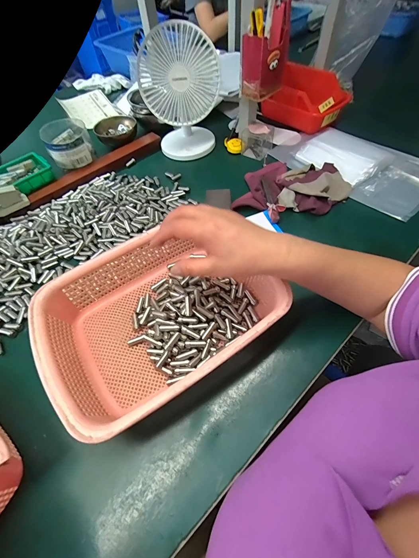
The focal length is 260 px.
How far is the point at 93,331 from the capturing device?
38.0 centimetres

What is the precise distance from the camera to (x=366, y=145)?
1.745ft

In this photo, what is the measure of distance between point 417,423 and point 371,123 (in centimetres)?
104.9

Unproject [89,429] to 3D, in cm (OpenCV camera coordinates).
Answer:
(-11.4, 14.4, 25.2)

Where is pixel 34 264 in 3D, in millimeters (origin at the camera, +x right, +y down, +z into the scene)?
(-307, -25, 461)

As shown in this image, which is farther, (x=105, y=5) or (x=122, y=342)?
(x=105, y=5)

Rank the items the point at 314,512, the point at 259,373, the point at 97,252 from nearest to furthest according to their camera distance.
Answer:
the point at 314,512 → the point at 259,373 → the point at 97,252

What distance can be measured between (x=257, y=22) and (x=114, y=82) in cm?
63.7

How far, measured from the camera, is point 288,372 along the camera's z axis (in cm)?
33.9

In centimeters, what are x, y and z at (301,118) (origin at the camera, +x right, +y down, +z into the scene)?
(21.6, -37.9, 62.0)

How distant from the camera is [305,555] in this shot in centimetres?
17.0

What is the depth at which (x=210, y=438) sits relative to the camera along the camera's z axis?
0.304 m

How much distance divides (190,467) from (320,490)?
146mm

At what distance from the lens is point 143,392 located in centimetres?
33.5

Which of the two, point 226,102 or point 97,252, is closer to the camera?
point 97,252

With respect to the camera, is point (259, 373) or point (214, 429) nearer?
point (214, 429)

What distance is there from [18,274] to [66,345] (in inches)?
8.01

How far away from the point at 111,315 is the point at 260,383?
234 mm

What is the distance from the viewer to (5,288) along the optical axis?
437 mm

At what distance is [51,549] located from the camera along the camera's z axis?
271 mm

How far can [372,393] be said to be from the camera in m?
0.261

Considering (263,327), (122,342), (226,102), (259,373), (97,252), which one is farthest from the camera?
(226,102)

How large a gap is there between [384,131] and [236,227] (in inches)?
39.50
